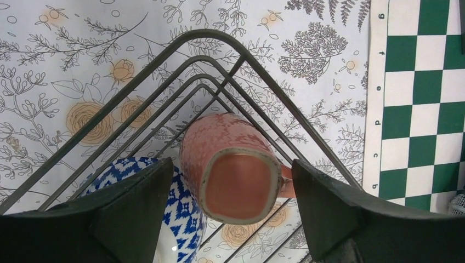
**Question:** Do you know how far the fingertips are from the patterned pink cup at x=233, y=175? Reply in plain English.
**Answer:** Distance from the fingertips to the patterned pink cup at x=233, y=175: 2.9cm.

